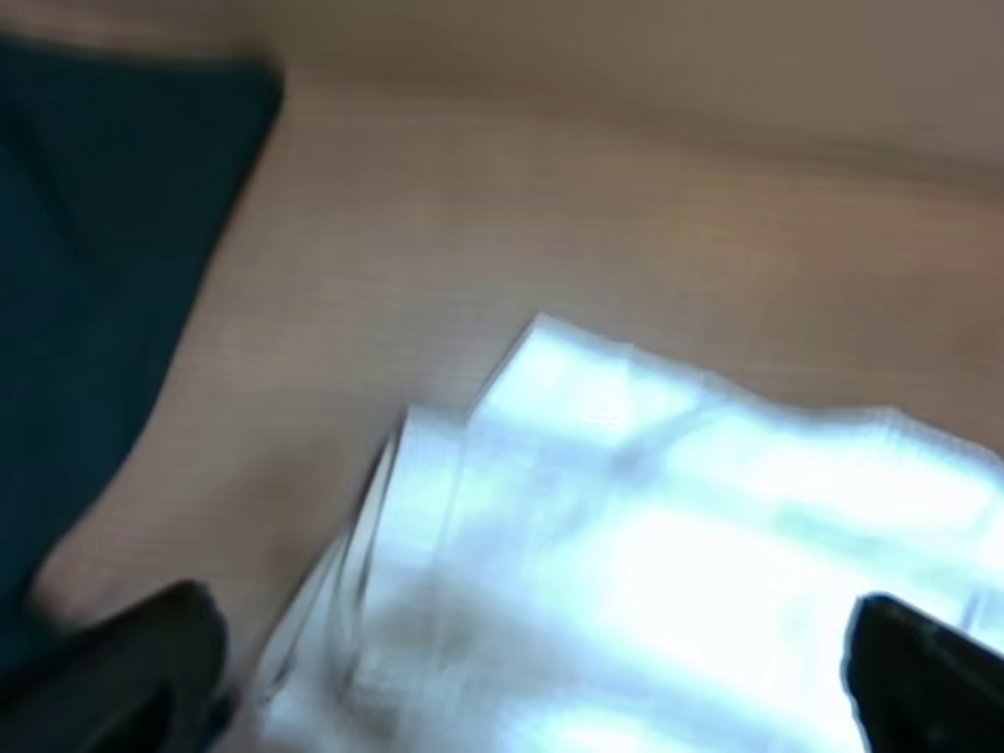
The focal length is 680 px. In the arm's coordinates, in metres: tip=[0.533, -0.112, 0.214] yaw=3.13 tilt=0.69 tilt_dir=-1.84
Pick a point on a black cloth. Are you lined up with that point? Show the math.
Black cloth: pixel (57, 157)
Where the gripper would land if lowered straight down: (430, 552)
Error right in the image ≈ -0.167 m
Error up in the image ≈ 0.165 m
Image right, in the arm's axes = (cos(yaw), sin(yaw)) = (cos(3.13), sin(3.13)) = (-1.000, 0.012)
Image up, in the arm's axes = (-sin(yaw), cos(yaw)) = (-0.012, -1.000)
Move = error right × image right + error up × image up = -0.167 × (-1.000, 0.012) + 0.165 × (-0.012, -1.000) = (0.165, -0.167) m
New position = tip + move = (0.533, -0.112) + (0.165, -0.167) = (0.698, -0.279) m
Length of the move = √(0.165² + (-0.167)²) = 0.235 m
Lined up (within 0.02 m)? 0.235 ≥ 0.02, so no
